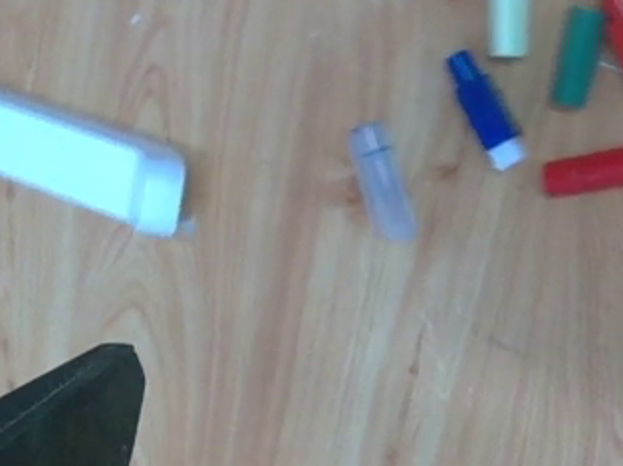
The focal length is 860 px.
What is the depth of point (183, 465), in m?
0.38
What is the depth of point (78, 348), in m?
0.38
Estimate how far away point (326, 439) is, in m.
0.34
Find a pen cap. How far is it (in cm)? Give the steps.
Pixel: (564, 80)
Edge pixels: (569, 107), (589, 6)
Size in pixels = sqrt((589 - 569)**2 + (107 - 6)**2) = 103 px
Physical size ~ 3.1 cm
Depth = focal length * physical size / size in pixels = 860 * 3.1 / 103 = 25.9 cm
